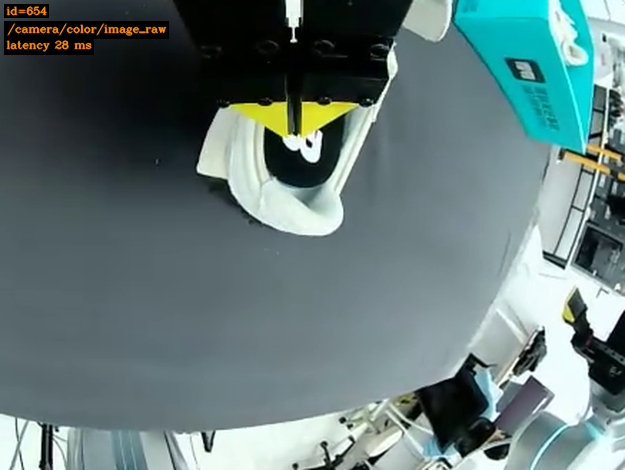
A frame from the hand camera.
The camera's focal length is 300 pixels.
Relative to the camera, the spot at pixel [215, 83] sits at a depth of 3in.
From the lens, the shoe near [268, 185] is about 6in away.
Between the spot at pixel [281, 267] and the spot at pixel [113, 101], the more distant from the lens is the spot at pixel [281, 267].
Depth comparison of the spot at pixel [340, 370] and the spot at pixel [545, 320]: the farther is the spot at pixel [545, 320].
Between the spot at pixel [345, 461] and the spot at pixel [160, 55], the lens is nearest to the spot at pixel [160, 55].
